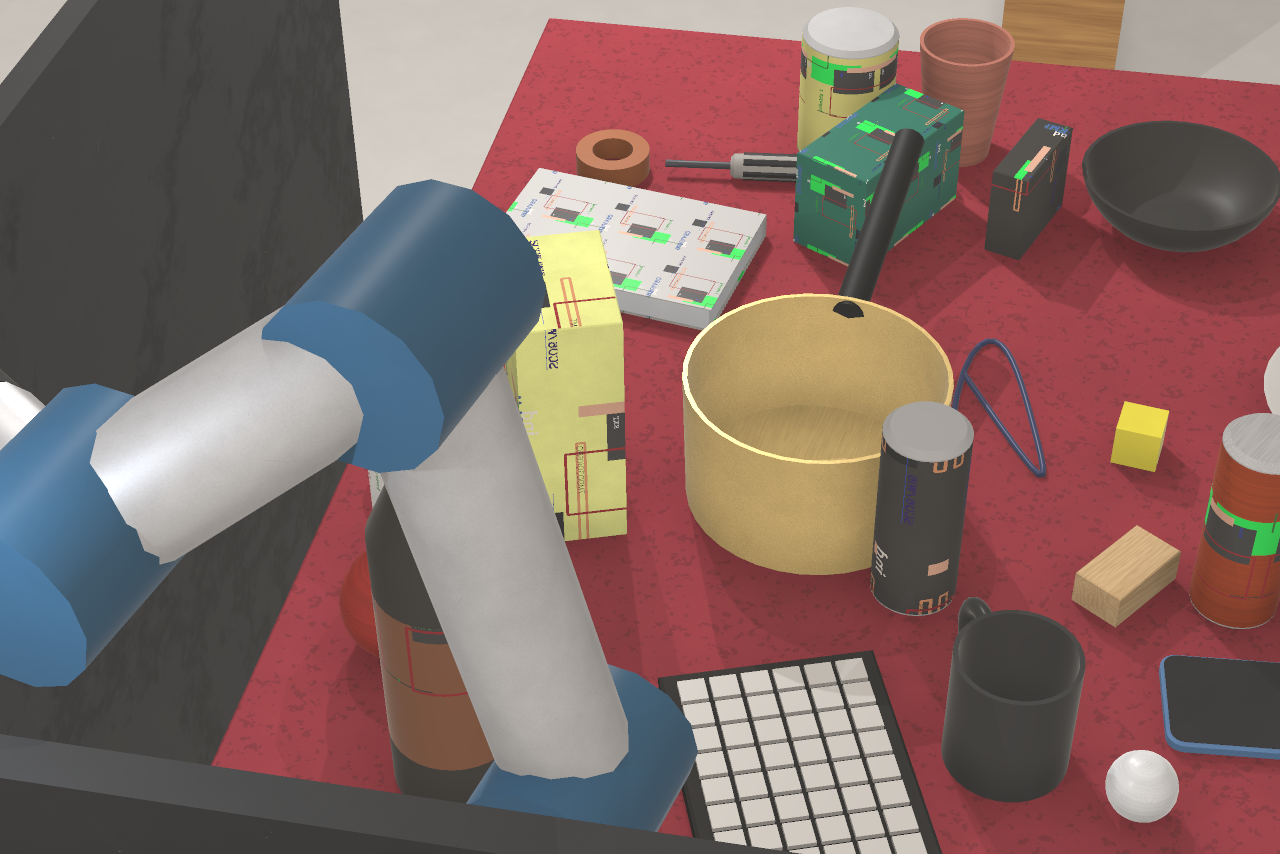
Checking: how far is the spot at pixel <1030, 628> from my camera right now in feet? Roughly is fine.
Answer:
4 ft
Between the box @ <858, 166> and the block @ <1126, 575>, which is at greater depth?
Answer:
the box
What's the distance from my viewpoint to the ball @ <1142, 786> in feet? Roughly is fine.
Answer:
4 ft
